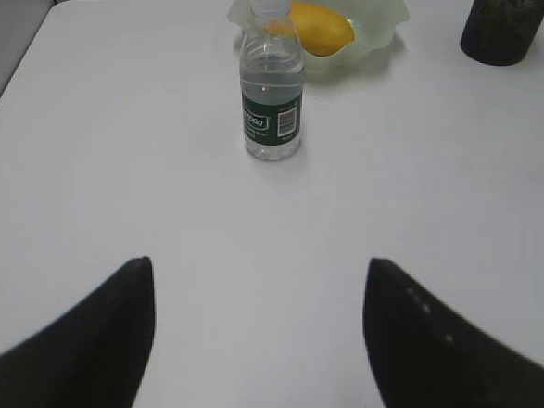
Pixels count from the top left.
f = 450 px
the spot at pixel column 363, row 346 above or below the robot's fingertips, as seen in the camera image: below
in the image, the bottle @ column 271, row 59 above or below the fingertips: above
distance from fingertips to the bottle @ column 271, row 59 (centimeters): 29.2
